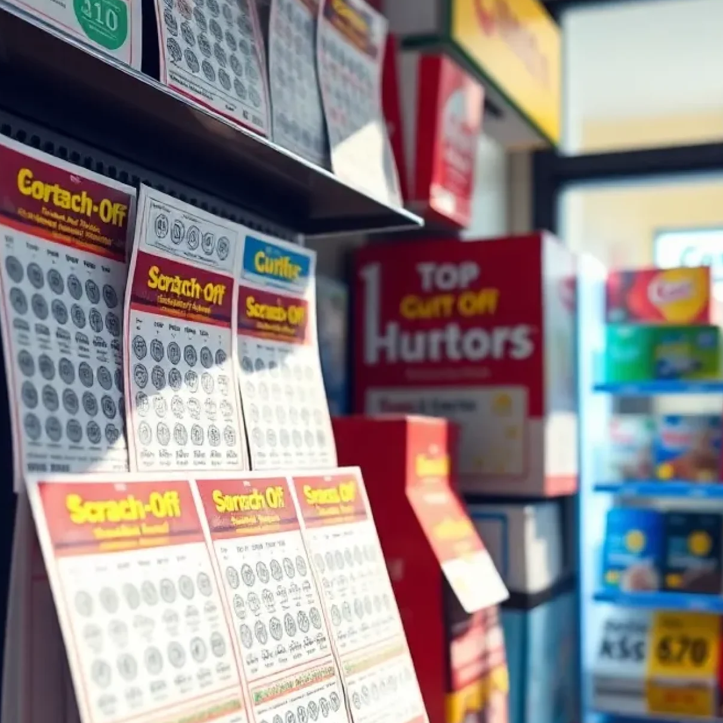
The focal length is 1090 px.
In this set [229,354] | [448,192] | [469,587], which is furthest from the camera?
[448,192]

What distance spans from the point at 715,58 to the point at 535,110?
1.19 meters

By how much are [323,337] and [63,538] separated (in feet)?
5.04

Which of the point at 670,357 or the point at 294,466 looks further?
the point at 670,357

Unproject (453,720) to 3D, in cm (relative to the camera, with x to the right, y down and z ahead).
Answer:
(17, 65, 197)

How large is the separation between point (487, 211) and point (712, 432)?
95 centimetres

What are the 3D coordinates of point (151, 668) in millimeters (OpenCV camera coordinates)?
(-202, 296, 1053)

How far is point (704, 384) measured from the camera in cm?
300

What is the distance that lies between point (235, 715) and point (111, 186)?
0.62 metres

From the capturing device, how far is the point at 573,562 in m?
3.08

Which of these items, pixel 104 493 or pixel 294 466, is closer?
pixel 104 493

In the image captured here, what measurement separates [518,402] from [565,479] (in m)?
0.30

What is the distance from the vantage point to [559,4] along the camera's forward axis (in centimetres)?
358

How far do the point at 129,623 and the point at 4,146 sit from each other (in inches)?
19.7

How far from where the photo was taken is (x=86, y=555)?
1.03 meters

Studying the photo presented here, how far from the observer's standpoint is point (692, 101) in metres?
4.04

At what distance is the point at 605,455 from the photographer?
3198 mm

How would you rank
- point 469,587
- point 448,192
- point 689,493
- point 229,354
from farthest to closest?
1. point 689,493
2. point 448,192
3. point 469,587
4. point 229,354

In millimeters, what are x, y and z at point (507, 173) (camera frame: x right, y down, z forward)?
(484, -621, 3581)

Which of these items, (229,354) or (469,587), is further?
(469,587)

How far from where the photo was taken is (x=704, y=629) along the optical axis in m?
3.05

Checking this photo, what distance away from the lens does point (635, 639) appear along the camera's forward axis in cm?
312

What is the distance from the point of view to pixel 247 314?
1.50 metres
